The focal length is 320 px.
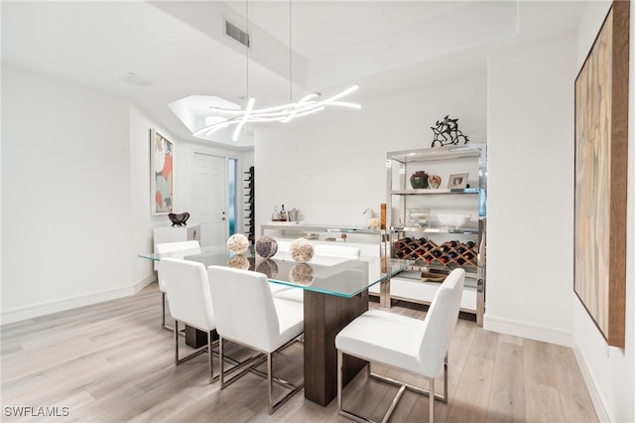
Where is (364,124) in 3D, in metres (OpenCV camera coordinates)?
(0.66, -1.21, 4.40)

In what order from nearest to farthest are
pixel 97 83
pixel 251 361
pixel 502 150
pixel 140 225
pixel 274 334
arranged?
pixel 274 334 → pixel 251 361 → pixel 502 150 → pixel 97 83 → pixel 140 225

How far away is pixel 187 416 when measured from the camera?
5.87 ft

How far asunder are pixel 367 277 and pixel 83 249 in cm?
363

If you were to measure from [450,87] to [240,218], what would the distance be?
18.0ft

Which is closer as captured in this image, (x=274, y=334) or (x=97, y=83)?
(x=274, y=334)

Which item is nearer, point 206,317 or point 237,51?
point 206,317

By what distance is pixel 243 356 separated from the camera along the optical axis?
8.21 feet

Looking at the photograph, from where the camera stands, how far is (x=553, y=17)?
8.03 feet

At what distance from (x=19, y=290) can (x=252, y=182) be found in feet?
14.7

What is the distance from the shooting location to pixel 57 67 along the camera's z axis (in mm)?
3221

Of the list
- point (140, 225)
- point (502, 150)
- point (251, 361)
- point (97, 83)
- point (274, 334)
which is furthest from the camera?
point (140, 225)

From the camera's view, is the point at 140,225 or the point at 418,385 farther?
the point at 140,225

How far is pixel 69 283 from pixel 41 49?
248 centimetres

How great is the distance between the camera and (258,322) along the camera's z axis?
176 centimetres

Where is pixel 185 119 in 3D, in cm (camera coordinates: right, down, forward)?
(-225, -156, 538)

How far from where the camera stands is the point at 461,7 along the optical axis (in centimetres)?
293

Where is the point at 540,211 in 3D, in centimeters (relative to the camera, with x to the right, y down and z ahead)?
(195, 0, 277)

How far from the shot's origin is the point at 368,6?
9.66ft

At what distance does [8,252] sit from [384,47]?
175 inches

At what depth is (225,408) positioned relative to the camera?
6.12 ft

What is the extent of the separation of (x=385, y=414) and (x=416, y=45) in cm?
321

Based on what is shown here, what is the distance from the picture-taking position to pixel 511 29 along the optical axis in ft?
8.91
